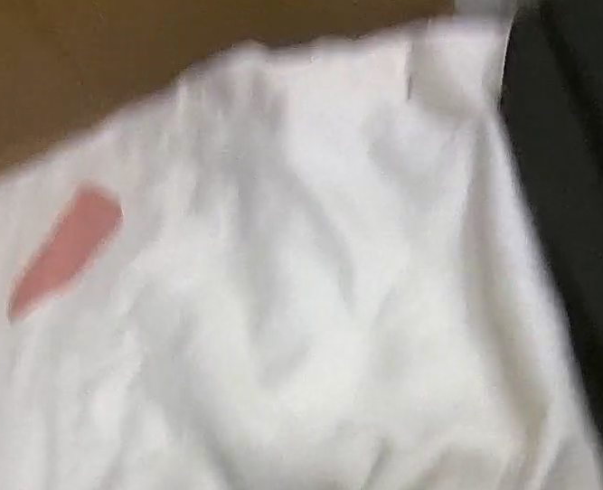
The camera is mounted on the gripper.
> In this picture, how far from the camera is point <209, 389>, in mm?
228mm or so.
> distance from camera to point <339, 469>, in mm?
The depth is 187mm.
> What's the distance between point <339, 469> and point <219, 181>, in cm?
Roughly 15.8cm in a straight line.
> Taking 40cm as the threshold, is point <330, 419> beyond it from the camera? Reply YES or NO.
NO
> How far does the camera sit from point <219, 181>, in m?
0.306m.
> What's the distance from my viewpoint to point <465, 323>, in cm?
It's about 21.3cm away.
